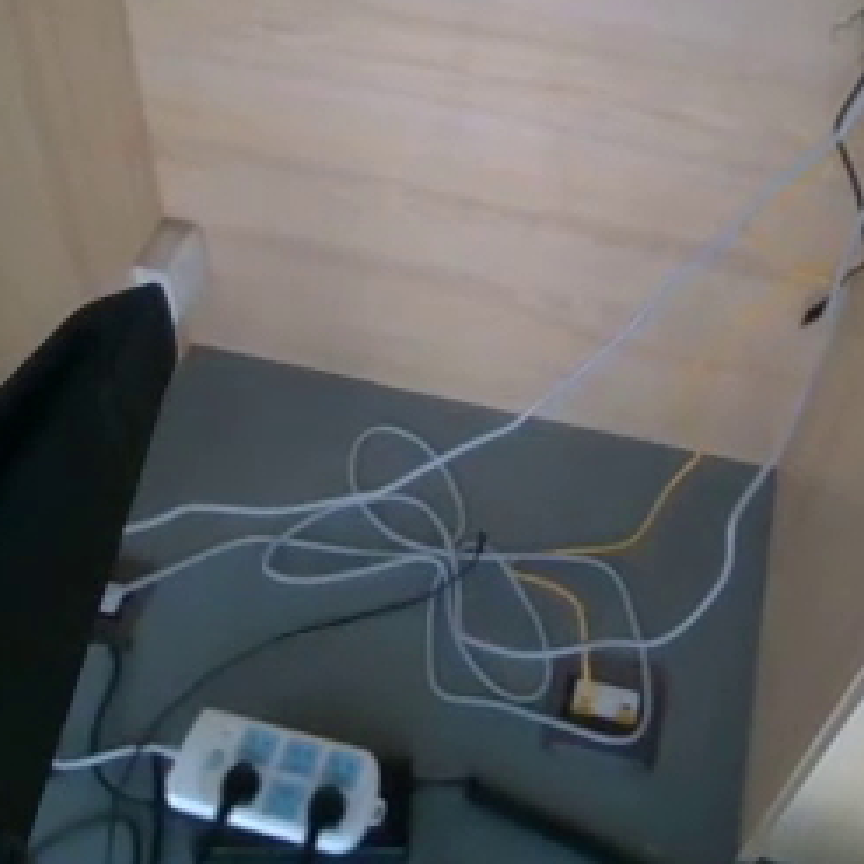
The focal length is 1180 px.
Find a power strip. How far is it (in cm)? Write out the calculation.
Location: (281, 764)
Endpoints: (265, 833), (292, 732)
Size in pixels = √((292 - 265)² + (833 - 732)²) = 105 px
Physical size ≈ 8.7 cm
Depth = focal length · physical size / size in pixels = 1180 · 8.7 / 105 = 97.8 cm
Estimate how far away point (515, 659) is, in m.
1.213
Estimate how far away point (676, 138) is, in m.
1.073
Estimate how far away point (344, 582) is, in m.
1.258
